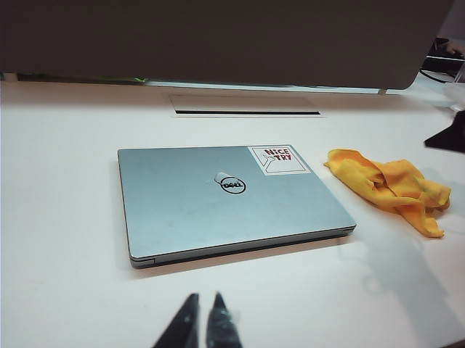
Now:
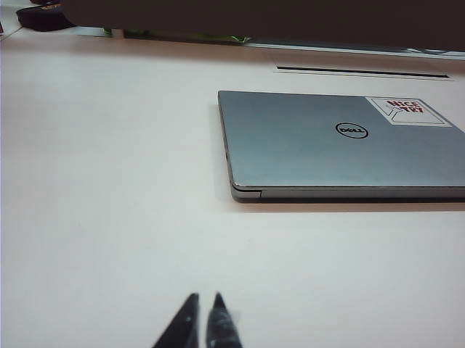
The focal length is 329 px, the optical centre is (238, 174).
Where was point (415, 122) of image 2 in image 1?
[283, 171]
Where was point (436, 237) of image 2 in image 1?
[288, 277]
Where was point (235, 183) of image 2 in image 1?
[132, 255]
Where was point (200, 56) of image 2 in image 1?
[100, 101]
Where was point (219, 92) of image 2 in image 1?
[119, 151]
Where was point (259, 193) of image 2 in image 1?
[153, 260]
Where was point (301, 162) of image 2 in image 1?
[189, 225]
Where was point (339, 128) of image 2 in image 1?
[223, 184]
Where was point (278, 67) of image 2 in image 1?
[176, 111]
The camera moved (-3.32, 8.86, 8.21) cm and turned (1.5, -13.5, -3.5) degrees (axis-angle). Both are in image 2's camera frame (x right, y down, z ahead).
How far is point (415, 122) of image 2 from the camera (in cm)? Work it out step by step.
Match in image 1: (283, 171)
Lens distortion: small
With the camera's turn undone = (283, 171) rotated by (-1.5, 13.5, 3.5) degrees = (366, 185)
Parallax in y = 185 - 122 = 63 px
Pixels from centre = 185 - 174 = 11 px
Depth = (focal length × move down - pixels from centre × move ahead) / parallax = (329 × 8.86 - 11 × 8.21) / 63 = (2914.94 - 90.31) / 63 = 2824.63 / 63 = 44.8 cm
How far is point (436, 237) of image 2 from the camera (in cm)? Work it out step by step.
Match in image 1: (288, 277)
Lens distortion: small
With the camera's turn undone = (288, 277) rotated by (-1.5, 13.5, 3.5) degrees = (365, 299)
Parallax in x = 365 - 436 = -71 px
Pixels from centre = 365 - 238 = 127 px
Depth = (focal length × move right - pixels from centre × move ahead) / parallax = (329 × (-3.32) - 127 × 8.21) / (-71) = (-1092.28 - 1042.67) / (-71) = -2134.95 / (-71) = 30.1 cm
